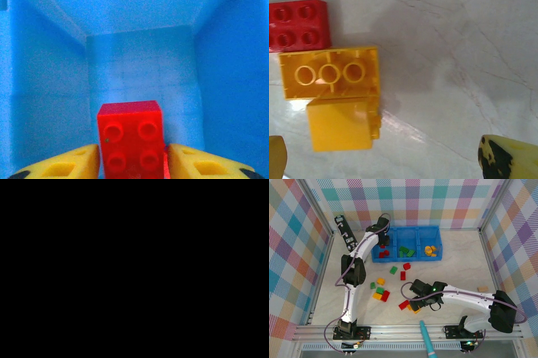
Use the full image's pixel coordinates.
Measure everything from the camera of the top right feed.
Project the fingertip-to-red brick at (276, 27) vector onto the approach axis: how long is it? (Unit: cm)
7.0 centimeters

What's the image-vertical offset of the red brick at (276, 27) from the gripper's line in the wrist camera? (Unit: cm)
up by 3.1 centimeters

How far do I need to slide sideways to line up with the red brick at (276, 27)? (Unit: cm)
left by 6.7 centimeters

